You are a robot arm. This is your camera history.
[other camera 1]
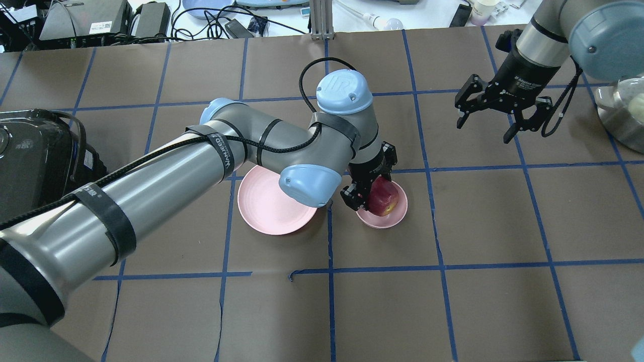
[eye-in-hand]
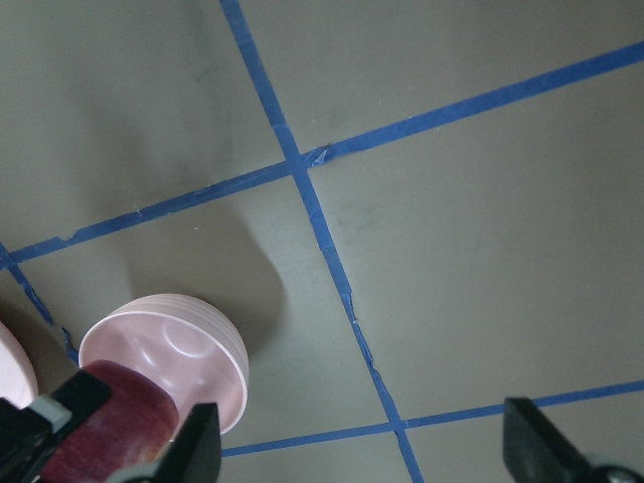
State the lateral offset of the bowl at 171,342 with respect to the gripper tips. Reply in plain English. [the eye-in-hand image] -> To line the gripper up with the bowl at 171,342, it needs to move 14 cm to the left.
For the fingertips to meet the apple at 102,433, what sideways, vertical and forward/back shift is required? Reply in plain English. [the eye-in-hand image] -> Your fingertips get to the apple at 102,433 if you move the hand 13 cm to the left, 5 cm down and 8 cm forward.
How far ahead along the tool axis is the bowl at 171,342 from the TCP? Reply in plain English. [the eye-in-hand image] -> The along-axis distance from the fingertips to the bowl at 171,342 works out to 21 cm.
